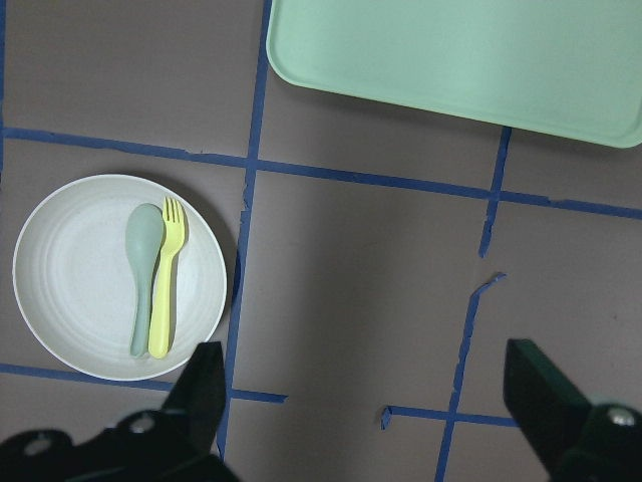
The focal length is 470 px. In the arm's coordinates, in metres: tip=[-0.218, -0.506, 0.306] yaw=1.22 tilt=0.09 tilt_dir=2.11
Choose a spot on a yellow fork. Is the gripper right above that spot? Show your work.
Yellow fork: pixel (173, 210)
Where the gripper would land: (331, 235)
Offset right in the image ≈ -0.148 m
Offset up in the image ≈ 0.029 m
Image right, in the arm's axes = (cos(yaw), sin(yaw)) = (cos(1.22), sin(1.22)) = (0.344, 0.939)
Image up, in the arm's axes = (-sin(yaw), cos(yaw)) = (-0.939, 0.344)
Move = offset right × image right + offset up × image up = -0.148 × (0.344, 0.939) + 0.029 × (-0.939, 0.344) = (-0.078, -0.129) m
Goal = tip + move = (-0.218, -0.506) + (-0.078, -0.129) = (-0.296, -0.635) m
Distance to move = √((-0.078)² + (-0.129)²) = 0.151 m
Lined up (within 0.02 m)? 0.151 ≥ 0.02, so no
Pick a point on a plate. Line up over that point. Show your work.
Plate: pixel (74, 290)
Where the gripper would land: (331, 235)
Offset right in the image ≈ -0.255 m
Offset up in the image ≈ -0.050 m
Image right, in the arm's axes = (cos(yaw), sin(yaw)) = (cos(1.22), sin(1.22)) = (0.344, 0.939)
Image up, in the arm's axes = (-sin(yaw), cos(yaw)) = (-0.939, 0.344)
Move = offset right × image right + offset up × image up = -0.255 × (0.344, 0.939) + (-0.050) × (-0.939, 0.344) = (-0.041, -0.257) m
Goal = tip + move = (-0.218, -0.506) + (-0.041, -0.257) = (-0.259, -0.763) m
Distance to move = √((-0.041)² + (-0.257)²) = 0.260 m
Already lined up (within 0.02 m)? 0.260 ≥ 0.02, so no
